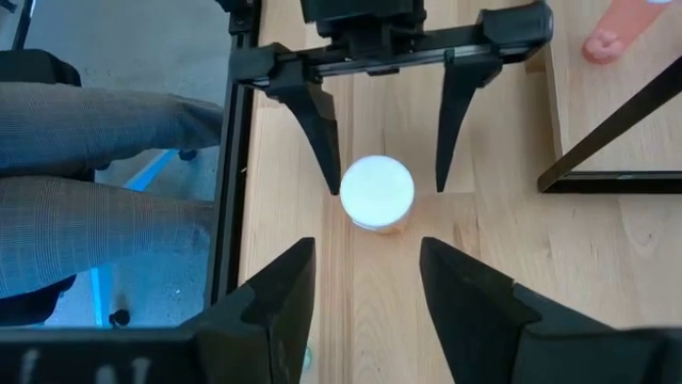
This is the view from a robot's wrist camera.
Would sliding the orange bottle at x=616, y=21 a little leftward in the image bring it nearer to the white cap at x=377, y=185?
=> Yes
Sorting detections by x ascending, would the orange bottle at x=616, y=21 come before or after an object sitting exactly at the image centre?
=> After
